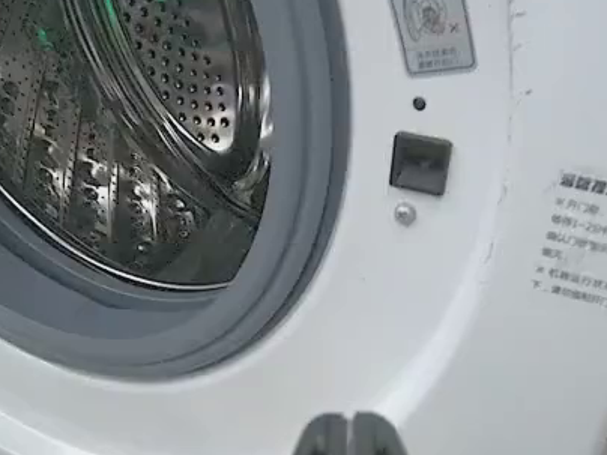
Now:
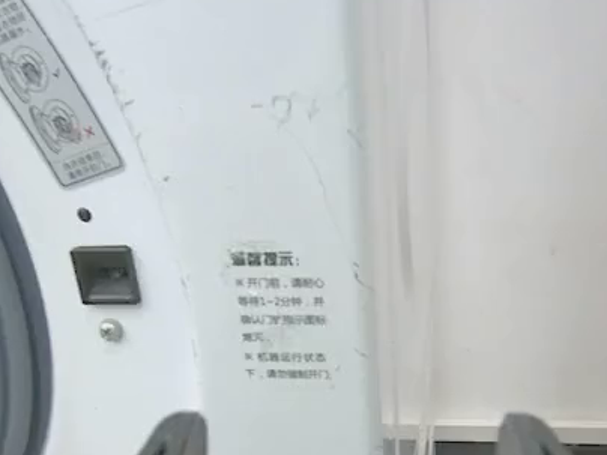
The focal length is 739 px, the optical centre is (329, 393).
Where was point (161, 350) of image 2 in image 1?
[450, 243]
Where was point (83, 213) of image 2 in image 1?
[418, 102]
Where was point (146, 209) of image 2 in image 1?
[490, 114]
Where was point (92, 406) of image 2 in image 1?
[361, 275]
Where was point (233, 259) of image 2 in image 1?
[563, 179]
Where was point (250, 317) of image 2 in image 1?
[556, 235]
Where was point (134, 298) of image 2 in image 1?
[438, 190]
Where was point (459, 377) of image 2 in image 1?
out of view
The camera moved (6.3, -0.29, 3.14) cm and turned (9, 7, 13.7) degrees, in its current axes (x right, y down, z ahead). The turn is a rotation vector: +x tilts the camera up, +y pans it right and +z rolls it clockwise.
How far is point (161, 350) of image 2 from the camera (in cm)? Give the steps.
Match in image 1: (450, 243)
Lens distortion: small
Without the rotation = (450, 243) rotated by (-9, -7, -13.7) degrees = (334, 348)
Disparity in x = 334 - 161 = 173 px
Pixels from centre = 334 - 329 = 5 px
Depth = (focal length * move right - pixels from centre * move ahead) / disparity = (739 * 6.3 - 5 * 3.14) / 173 = (4655.7 - 15.7) / 173 = 4640 / 173 = 26.8 cm
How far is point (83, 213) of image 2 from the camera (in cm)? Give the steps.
Match in image 1: (418, 102)
Lens distortion: small
Without the rotation = (418, 102) rotated by (-9, -7, -13.7) degrees = (272, 227)
Disparity in x = 272 - 83 = 189 px
Pixels from centre = 272 - 329 = -57 px
Depth = (focal length * move right - pixels from centre * move ahead) / disparity = (739 * 6.3 - (-57) * 3.14) / 189 = (4655.7 - (-178.98)) / 189 = 4834.68 / 189 = 25.6 cm
